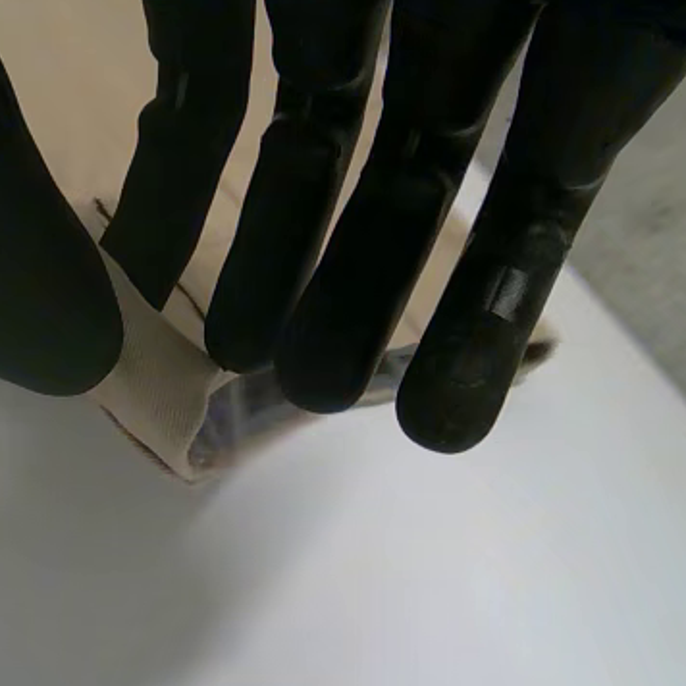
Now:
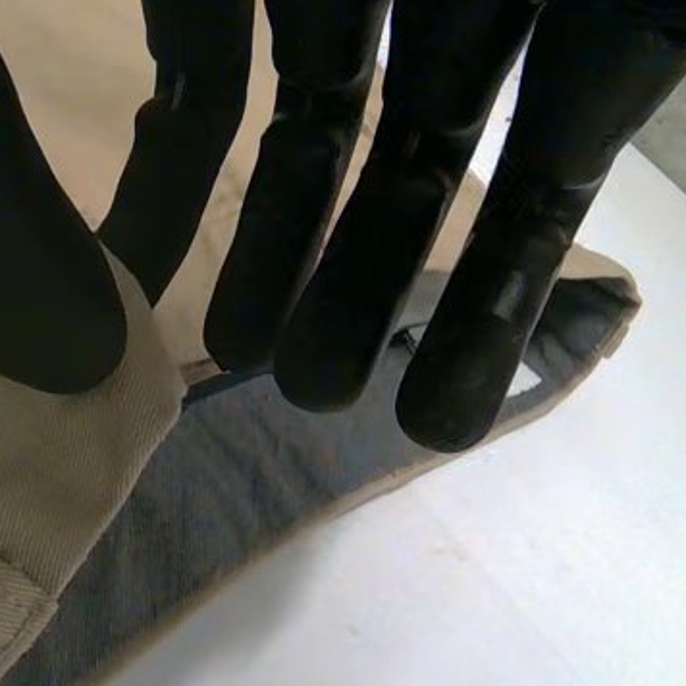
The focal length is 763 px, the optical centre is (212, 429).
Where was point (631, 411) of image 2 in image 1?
[506, 585]
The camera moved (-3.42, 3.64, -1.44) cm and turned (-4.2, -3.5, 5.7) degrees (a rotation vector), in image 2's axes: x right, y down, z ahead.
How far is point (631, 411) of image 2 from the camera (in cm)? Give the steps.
Match in image 1: (506, 585)
Lens distortion: small
With the camera's turn undone = (506, 585) rotated by (4.2, 3.5, -5.7) degrees = (569, 498)
Shift in y = 498 - 411 = 87 px
Pixels from centre = 498 - 429 = 69 px
Depth = (focal length × move down - pixels from centre × move ahead) / shift = (763 × 3.64 - 69 × (-1.44)) / 87 = (2777.32 - (-99.36)) / 87 = 2876.68 / 87 = 33.1 cm
